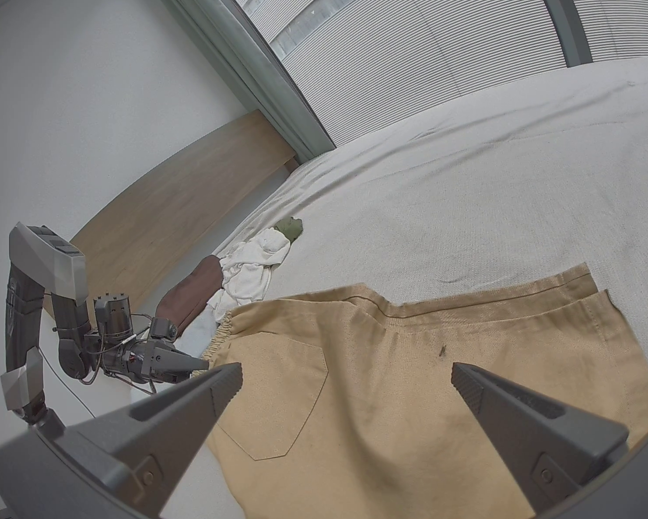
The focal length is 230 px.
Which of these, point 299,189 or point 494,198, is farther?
point 299,189

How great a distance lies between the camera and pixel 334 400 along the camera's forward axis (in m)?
0.175

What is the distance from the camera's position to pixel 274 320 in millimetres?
293

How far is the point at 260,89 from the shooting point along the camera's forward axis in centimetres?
109.6

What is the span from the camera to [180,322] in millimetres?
489

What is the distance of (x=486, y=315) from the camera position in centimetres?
14.8

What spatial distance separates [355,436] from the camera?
5.06 inches

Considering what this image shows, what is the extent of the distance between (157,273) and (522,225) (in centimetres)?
112.0

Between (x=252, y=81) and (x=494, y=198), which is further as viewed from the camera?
(x=252, y=81)

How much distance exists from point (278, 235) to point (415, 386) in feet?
1.441

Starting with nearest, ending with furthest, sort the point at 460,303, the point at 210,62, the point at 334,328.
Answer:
the point at 460,303, the point at 334,328, the point at 210,62

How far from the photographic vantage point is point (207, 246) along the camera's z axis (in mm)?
1019

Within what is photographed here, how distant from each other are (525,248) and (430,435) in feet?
0.593

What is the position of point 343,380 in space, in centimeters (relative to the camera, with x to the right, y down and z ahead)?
(1.3, 9.3, 16.2)

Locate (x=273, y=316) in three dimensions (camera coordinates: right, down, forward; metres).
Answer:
(-0.067, 0.075, 0.295)

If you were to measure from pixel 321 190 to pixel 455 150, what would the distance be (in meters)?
0.379

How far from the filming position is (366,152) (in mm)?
760

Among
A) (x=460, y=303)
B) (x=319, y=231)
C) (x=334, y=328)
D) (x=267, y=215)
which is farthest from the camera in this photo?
(x=267, y=215)

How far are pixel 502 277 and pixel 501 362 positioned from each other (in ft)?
0.258

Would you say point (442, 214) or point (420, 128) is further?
point (420, 128)

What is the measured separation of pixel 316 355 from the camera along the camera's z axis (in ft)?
0.719

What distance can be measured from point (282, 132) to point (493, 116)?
3.922 feet

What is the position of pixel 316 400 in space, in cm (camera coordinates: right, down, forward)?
(-0.8, 12.8, 18.9)
